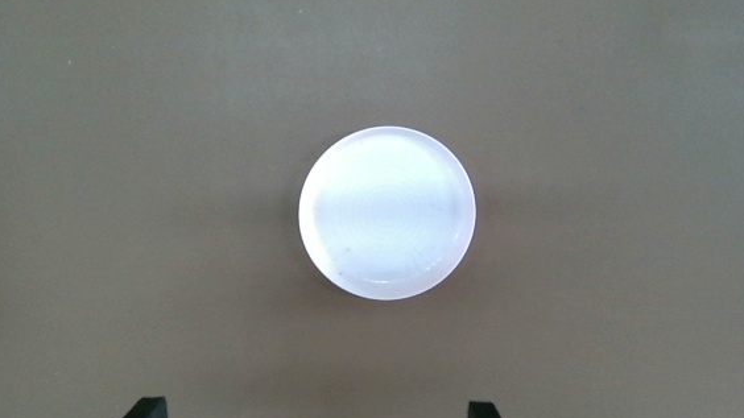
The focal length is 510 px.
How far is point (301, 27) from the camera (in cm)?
51.0
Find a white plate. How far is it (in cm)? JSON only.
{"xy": [387, 212], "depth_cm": 54.5}
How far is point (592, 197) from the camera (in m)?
0.548
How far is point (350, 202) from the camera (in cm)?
54.1
